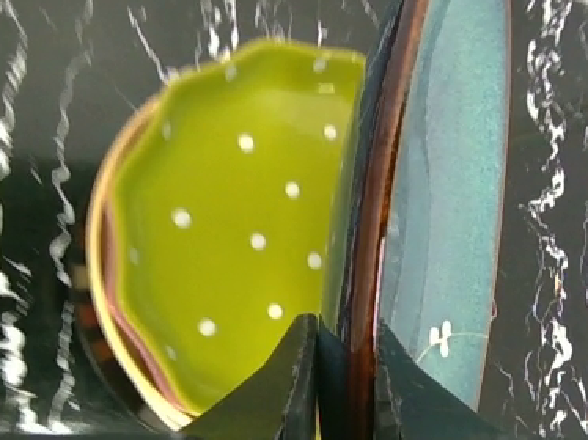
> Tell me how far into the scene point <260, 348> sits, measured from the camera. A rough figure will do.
about 29 centimetres
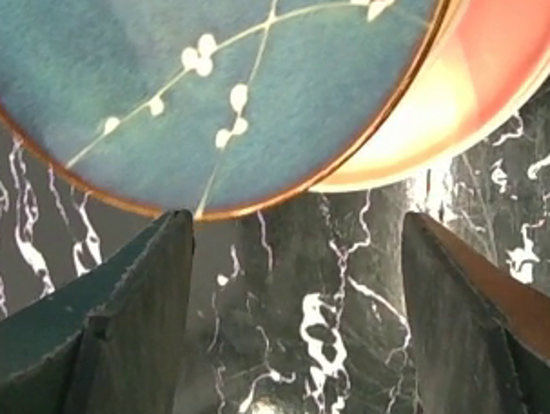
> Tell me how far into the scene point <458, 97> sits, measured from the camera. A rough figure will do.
about 24 centimetres
